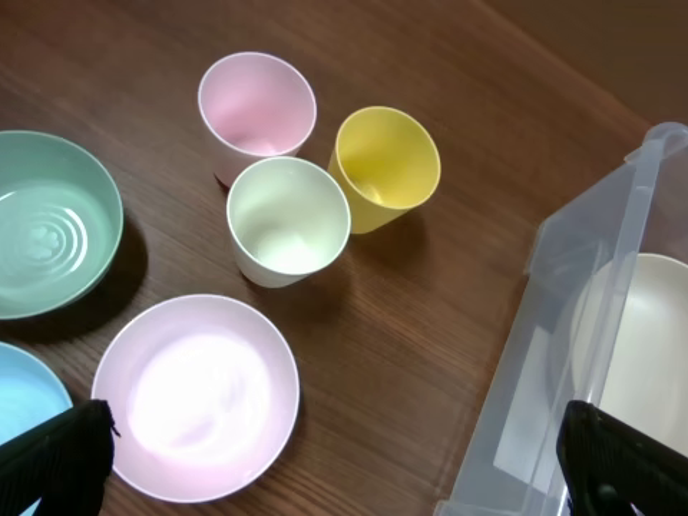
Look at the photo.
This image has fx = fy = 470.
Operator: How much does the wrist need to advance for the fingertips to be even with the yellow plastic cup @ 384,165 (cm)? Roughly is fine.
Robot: Looks like 30 cm.
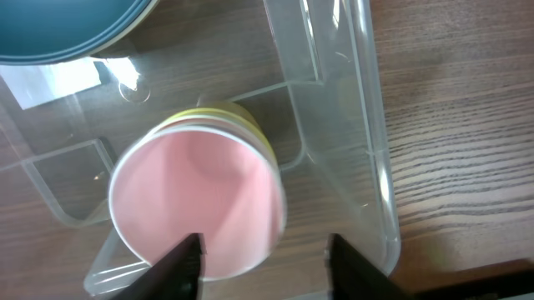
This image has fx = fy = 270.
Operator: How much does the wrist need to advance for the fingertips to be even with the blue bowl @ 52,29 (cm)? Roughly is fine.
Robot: Looks like 12 cm.
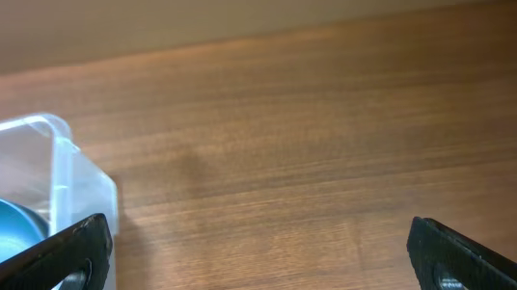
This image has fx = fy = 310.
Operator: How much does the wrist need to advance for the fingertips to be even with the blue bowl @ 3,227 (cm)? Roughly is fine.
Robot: Looks like 17 cm.
